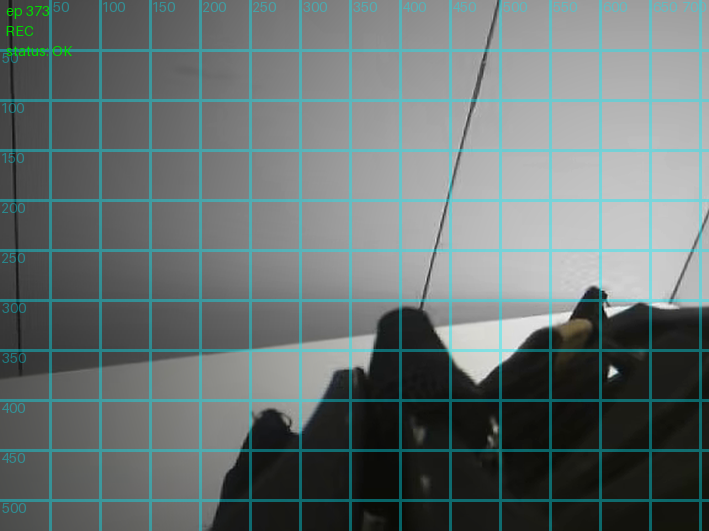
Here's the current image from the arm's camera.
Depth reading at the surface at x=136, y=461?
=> About 0.415 meters
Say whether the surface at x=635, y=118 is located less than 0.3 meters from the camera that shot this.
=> No
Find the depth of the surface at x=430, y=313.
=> About 0.688 meters
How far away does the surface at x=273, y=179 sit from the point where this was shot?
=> About 0.547 meters
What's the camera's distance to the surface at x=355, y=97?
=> About 0.542 meters
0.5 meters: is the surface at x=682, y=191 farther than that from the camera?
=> Yes
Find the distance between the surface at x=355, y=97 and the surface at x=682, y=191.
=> About 0.459 meters
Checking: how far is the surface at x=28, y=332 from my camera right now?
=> About 0.523 meters
